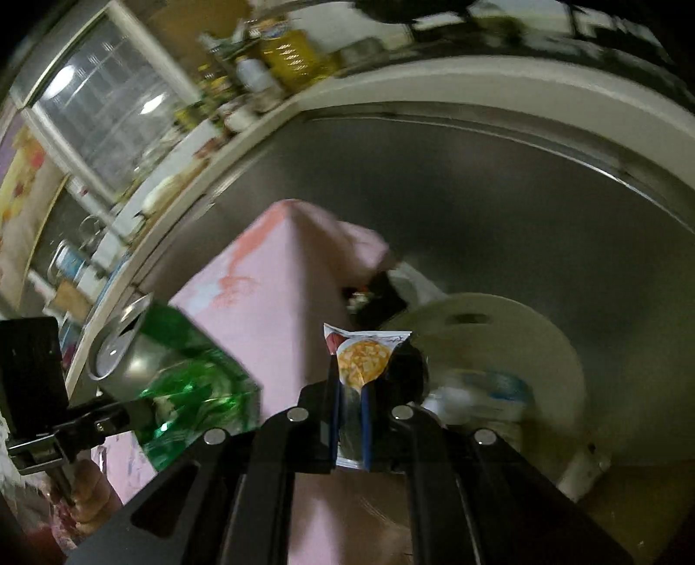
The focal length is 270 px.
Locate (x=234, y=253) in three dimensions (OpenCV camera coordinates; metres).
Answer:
(-0.207, -0.079, 0.441)

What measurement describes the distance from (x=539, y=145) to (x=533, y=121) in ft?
0.09

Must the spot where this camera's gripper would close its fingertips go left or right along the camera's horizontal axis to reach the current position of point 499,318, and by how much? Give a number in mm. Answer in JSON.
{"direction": "right", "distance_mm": 141}

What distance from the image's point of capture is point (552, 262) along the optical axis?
27.5cm

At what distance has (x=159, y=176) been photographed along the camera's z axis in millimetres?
876

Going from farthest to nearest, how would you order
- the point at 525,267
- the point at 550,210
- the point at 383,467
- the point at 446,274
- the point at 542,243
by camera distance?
the point at 446,274
the point at 525,267
the point at 542,243
the point at 550,210
the point at 383,467

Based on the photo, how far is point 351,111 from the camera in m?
0.44

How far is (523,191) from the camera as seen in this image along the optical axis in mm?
247

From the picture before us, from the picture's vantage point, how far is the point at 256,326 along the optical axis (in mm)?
297

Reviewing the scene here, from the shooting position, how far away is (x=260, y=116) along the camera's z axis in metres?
0.76

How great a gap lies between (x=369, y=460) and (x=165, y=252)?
2.738 ft

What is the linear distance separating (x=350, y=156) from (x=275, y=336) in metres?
0.55

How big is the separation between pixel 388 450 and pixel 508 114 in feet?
0.96

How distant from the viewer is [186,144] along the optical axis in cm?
86.6

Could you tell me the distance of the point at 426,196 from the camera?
478 millimetres

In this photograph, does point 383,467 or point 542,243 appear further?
point 542,243

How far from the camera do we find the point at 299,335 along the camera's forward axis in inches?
10.00

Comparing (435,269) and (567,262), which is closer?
(567,262)

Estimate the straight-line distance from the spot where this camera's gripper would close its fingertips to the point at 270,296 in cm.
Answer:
20.8

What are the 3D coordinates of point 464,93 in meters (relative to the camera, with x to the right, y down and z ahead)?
(0.117, -0.209, 0.195)

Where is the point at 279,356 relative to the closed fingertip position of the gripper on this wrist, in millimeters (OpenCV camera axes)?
(-70, 22, 122)

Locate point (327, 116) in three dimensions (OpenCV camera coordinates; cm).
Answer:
(-5.7, -44.8, 55.2)

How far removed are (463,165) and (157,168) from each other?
122.3 centimetres

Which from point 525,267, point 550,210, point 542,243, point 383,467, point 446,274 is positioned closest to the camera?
point 383,467

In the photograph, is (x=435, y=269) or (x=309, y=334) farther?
(x=435, y=269)

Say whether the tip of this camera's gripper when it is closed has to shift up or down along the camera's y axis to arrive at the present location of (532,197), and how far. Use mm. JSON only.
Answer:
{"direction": "up", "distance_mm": 152}
